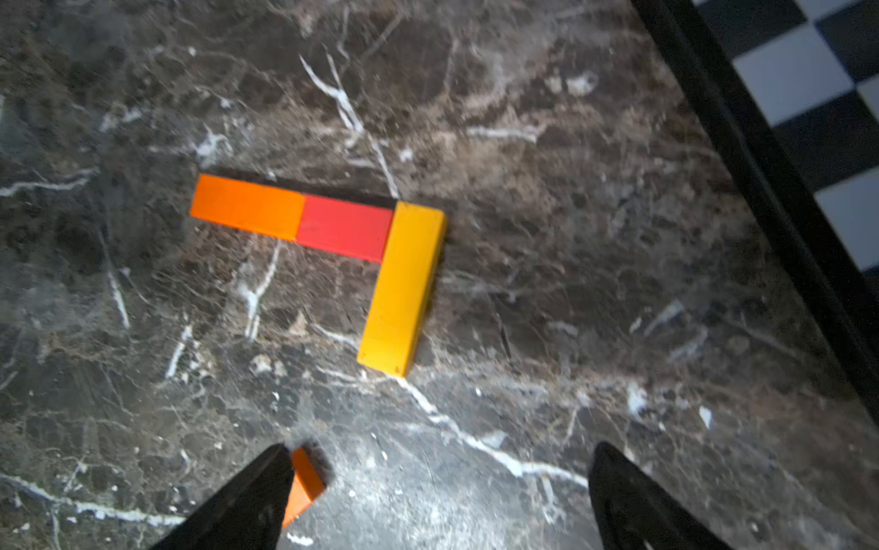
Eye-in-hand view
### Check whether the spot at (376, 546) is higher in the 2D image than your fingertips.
no

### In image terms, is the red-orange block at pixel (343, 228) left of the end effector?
yes

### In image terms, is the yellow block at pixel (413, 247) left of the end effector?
yes

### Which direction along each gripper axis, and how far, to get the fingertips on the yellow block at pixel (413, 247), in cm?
left 1.4 centimeters, up 2.5 centimeters and forward 10.4 centimeters

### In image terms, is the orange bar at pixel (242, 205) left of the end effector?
yes

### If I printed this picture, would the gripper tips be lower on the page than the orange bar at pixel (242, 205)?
yes

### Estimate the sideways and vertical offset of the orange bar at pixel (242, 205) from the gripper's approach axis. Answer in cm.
left 13.1 centimeters and up 3.9 centimeters

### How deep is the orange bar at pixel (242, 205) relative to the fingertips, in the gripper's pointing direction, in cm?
14.2 centimeters

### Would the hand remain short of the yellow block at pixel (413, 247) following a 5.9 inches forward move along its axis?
no

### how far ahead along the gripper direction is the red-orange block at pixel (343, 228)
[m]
0.119 meters

